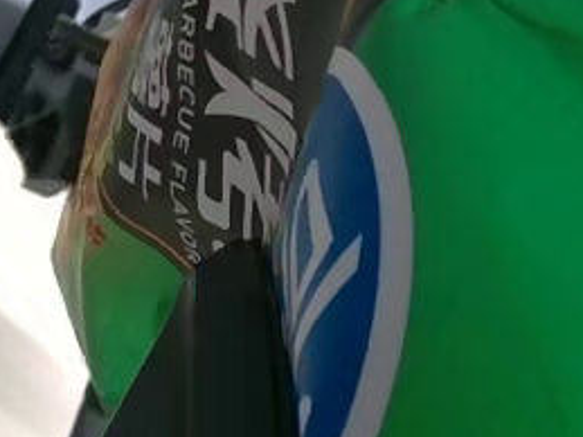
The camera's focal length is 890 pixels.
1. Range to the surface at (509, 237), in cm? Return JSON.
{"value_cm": 7.0}
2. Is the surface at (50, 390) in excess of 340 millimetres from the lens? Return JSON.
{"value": true}
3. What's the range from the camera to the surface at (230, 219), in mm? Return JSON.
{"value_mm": 115}
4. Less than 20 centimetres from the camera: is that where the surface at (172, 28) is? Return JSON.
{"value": true}
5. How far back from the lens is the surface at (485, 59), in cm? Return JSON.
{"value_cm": 7.1}
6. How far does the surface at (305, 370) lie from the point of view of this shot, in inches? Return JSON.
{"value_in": 2.9}
